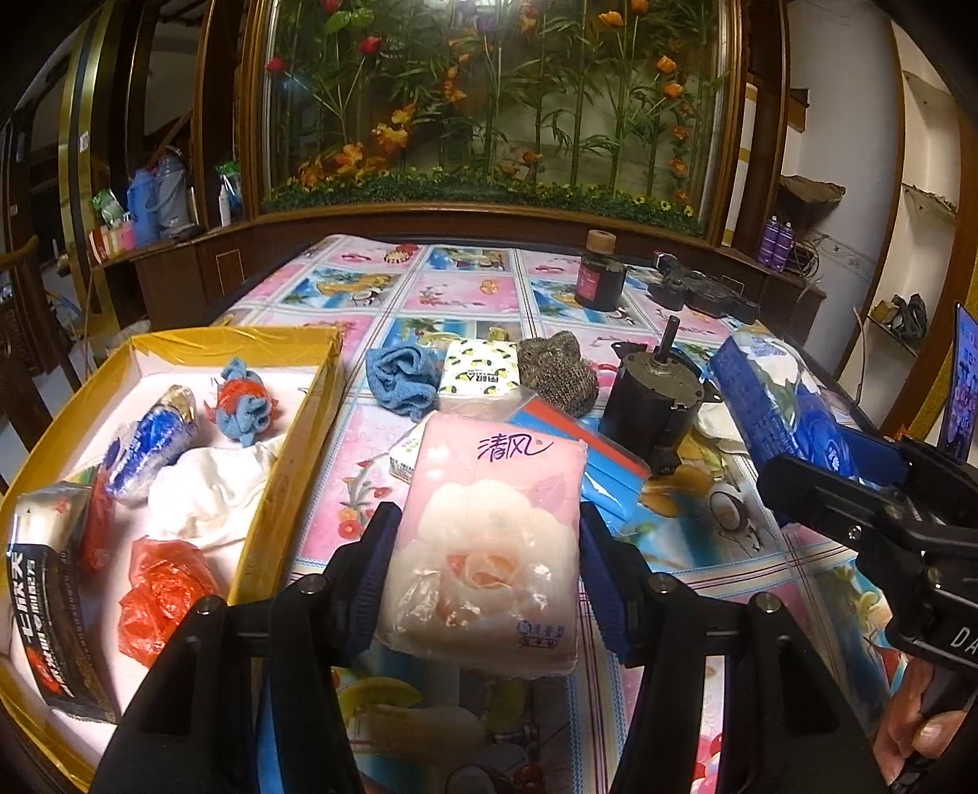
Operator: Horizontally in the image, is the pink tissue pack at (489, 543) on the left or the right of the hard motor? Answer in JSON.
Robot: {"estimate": "left"}
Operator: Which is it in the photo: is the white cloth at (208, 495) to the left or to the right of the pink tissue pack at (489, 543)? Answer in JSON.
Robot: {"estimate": "left"}
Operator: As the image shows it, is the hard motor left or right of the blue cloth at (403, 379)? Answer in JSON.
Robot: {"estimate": "right"}
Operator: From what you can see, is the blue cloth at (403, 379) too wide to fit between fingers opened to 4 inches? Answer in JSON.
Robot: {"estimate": false}
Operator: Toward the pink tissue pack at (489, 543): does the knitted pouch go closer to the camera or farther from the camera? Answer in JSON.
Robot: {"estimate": "closer"}
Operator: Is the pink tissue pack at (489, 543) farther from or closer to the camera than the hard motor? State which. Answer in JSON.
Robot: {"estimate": "closer"}
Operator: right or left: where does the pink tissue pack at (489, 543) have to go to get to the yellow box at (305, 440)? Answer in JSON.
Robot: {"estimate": "left"}
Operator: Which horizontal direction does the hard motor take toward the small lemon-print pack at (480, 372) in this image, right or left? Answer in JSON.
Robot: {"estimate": "left"}
